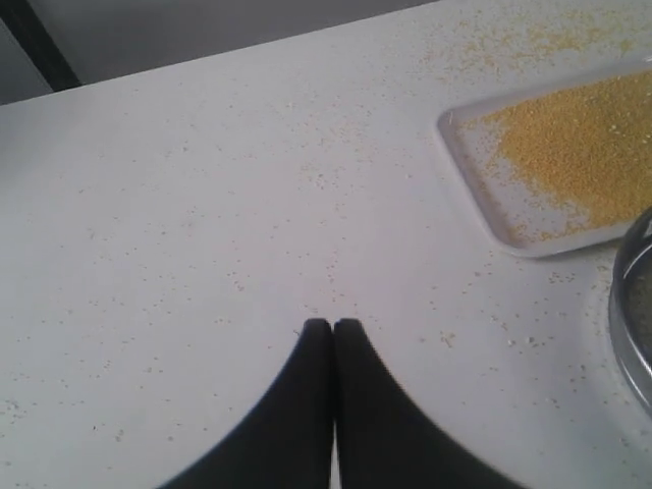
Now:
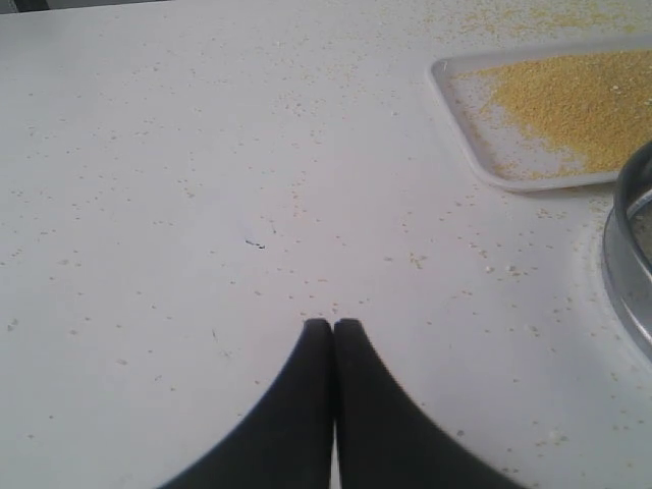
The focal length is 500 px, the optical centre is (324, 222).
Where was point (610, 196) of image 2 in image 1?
[614, 252]
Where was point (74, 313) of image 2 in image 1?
[168, 421]
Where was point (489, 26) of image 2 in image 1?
[488, 59]
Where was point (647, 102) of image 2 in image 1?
[645, 140]
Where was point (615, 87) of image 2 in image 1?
[614, 126]
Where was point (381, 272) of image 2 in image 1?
[417, 355]
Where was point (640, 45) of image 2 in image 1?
[637, 67]
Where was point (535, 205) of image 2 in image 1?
[546, 268]
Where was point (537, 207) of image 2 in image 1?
[548, 270]
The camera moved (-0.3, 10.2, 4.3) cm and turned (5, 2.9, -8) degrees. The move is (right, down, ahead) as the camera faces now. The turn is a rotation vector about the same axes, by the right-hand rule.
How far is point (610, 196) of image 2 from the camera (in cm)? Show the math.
In image 1: (614, 252)
Lens distortion: small
With the camera's turn undone = (614, 252) rotated by (-5, -2.9, 8) degrees = (575, 333)
Disparity in y = 333 - 196 = 137 px
Pixels from centre = 333 - 222 = 111 px
Depth = (focal length · move down - pixels from centre · move ahead) / disparity = (500 · 10.2 - 111 · 4.3) / 137 = (5100 - 477.3) / 137 = 4622.7 / 137 = 33.7 cm
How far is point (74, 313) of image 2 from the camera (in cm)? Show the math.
In image 1: (168, 421)
Lens distortion: small
With the camera's turn undone = (168, 421) rotated by (-5, -2.9, 8) degrees = (102, 450)
Disparity in y = 450 - 313 = 137 px
Pixels from centre = 450 - 222 = 228 px
Depth = (focal length · move down - pixels from centre · move ahead) / disparity = (500 · 10.2 - 228 · 4.3) / 137 = (5100 - 980.4) / 137 = 4119.6 / 137 = 30.1 cm
